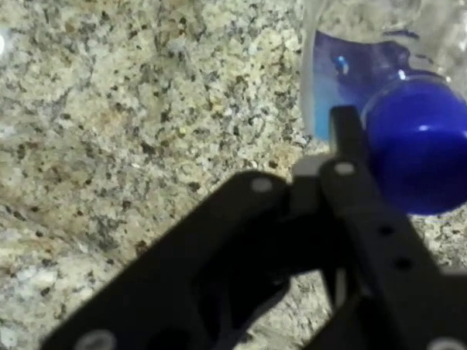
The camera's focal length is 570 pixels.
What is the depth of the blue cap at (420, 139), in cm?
15.1
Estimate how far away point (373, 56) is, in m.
0.190
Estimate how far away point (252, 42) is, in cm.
34.7
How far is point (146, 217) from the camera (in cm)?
35.8
